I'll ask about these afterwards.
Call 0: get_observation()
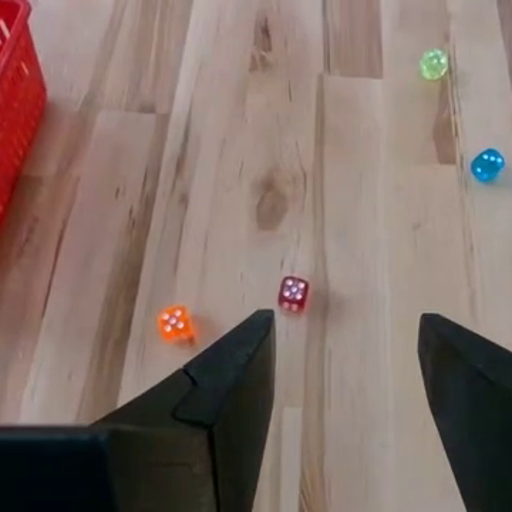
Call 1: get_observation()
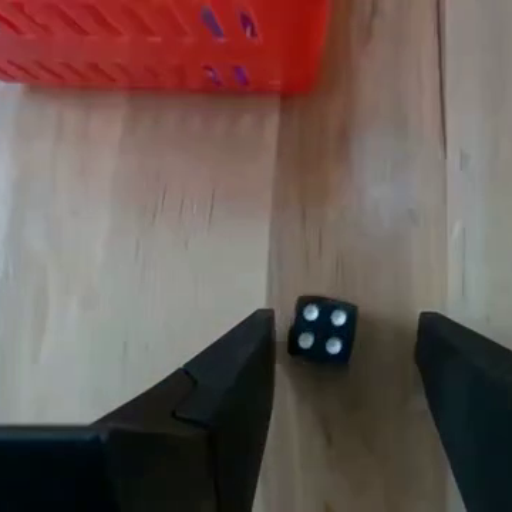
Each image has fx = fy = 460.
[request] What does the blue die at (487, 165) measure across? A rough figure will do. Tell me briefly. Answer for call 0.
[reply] Best guess: 2 centimetres.
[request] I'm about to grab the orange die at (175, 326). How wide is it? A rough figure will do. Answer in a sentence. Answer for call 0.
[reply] That'd be about 2 centimetres.
